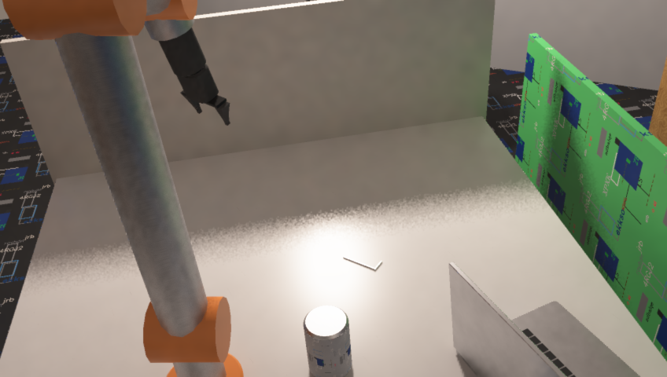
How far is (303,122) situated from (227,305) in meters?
0.76

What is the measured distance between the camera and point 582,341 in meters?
1.11

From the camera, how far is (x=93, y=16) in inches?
24.76

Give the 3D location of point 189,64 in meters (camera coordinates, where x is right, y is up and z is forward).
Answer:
(-0.236, 0.204, 1.071)

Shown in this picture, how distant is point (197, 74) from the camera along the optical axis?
42.85 inches

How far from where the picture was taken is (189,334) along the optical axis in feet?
3.13

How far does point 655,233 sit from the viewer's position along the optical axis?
1.26 metres

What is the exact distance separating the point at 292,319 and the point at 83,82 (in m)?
0.66

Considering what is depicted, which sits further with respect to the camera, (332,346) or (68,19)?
(332,346)

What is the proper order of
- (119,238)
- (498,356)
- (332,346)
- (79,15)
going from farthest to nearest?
(119,238) > (332,346) > (498,356) > (79,15)

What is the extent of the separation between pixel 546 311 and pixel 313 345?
433mm

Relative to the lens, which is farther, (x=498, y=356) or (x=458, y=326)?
(x=458, y=326)

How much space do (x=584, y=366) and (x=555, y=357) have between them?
0.04 meters

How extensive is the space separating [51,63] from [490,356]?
1.15m

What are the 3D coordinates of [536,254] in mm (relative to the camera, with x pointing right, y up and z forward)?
(409, -132, 1314)

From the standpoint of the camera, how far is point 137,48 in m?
1.51

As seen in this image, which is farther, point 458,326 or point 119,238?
point 119,238

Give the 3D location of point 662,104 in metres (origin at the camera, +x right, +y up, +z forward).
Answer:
(0.972, 0.250, 1.930)

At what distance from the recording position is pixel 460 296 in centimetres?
101.1

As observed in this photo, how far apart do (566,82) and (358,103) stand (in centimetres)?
50.8

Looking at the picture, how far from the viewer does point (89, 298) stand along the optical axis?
129.6 cm

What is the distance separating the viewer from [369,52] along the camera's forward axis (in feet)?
5.29

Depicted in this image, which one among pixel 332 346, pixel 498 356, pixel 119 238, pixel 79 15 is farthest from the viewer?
pixel 119 238
